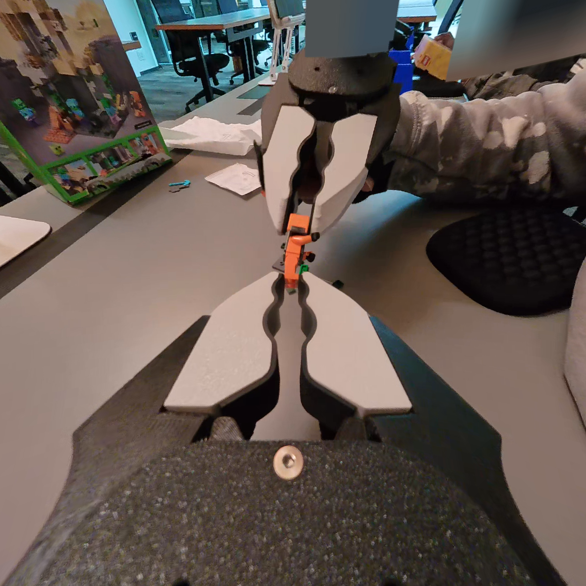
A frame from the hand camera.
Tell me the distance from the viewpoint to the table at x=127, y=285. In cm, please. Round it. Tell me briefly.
Depth: 27 cm.

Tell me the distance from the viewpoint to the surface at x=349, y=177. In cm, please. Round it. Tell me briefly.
Depth: 15 cm.

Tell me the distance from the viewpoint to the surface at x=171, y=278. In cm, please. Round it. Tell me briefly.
Depth: 27 cm.

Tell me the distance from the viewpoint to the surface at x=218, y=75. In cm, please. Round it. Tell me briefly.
Depth: 414 cm.

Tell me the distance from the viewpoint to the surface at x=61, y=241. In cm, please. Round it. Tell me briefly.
Depth: 33 cm.

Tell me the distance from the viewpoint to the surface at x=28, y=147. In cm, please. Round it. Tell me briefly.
Depth: 32 cm.

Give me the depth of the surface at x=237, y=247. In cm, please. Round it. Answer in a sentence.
The camera is 30 cm from the surface at x=237, y=247.

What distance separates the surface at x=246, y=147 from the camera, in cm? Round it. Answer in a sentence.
That's 45 cm.

